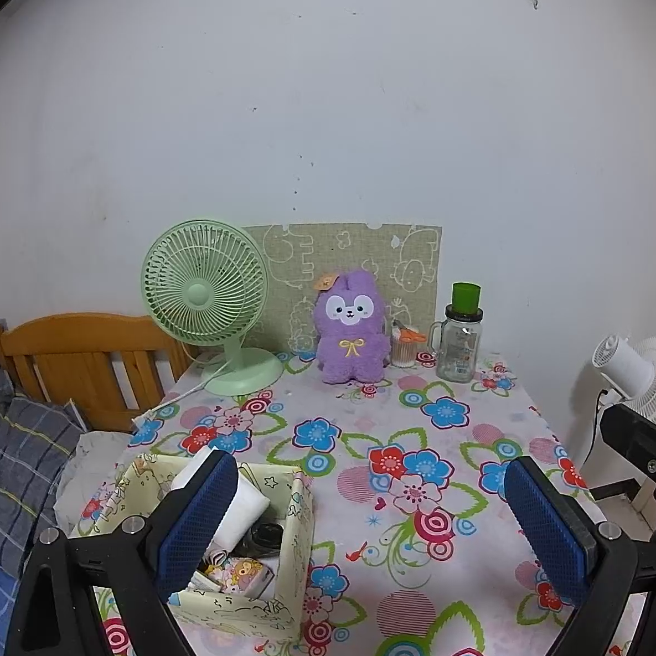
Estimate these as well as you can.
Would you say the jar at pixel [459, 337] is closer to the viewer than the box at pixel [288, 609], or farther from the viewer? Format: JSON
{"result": "farther"}

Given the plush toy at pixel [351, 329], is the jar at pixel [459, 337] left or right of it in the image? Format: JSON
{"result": "right"}

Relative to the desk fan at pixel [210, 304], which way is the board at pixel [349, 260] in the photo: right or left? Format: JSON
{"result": "right"}

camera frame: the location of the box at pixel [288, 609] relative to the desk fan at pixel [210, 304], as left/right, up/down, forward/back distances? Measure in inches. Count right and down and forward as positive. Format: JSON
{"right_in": 7.2, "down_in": 10.7, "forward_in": -11.1}

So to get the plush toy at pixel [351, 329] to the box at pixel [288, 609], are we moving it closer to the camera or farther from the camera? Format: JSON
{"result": "closer"}

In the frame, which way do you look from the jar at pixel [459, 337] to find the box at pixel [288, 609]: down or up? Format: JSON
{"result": "down"}

